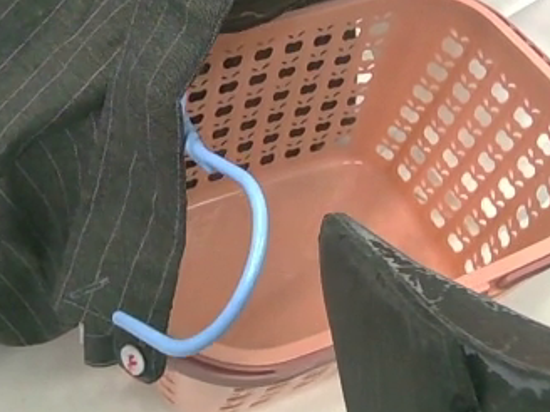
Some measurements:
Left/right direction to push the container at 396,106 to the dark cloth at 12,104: left.
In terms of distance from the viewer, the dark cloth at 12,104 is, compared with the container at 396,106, closer.
